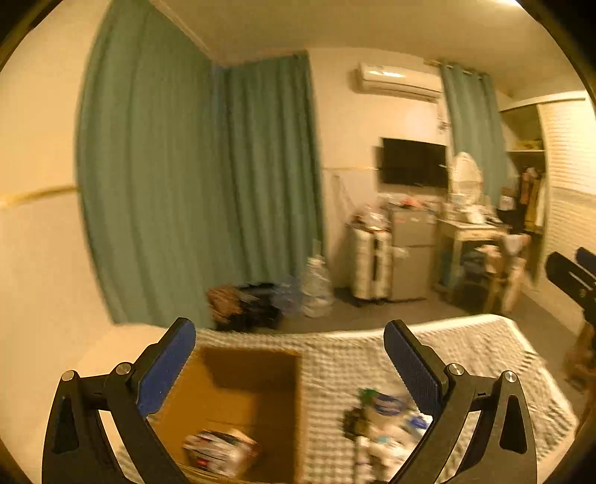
Looking through the camera, point (468, 284) is about 5.2 ft away.
Seen from the camera, point (387, 410) lies at a depth of 1.1 ft.
The distance from the camera to point (440, 376) is 0.2 ft.
Point (177, 228) has a depth from the camera of 4.2 ft.
Checking point (231, 448) against point (440, 181), the farther from the camera turns out to be point (440, 181).
A straight line from point (231, 448) to point (212, 87) would be 8.0 ft long.
Taking depth into account, point (440, 181) and point (177, 228) are 7.4 ft apart.
A string stretched from point (440, 376) to point (468, 284) would measure 7.2 ft.
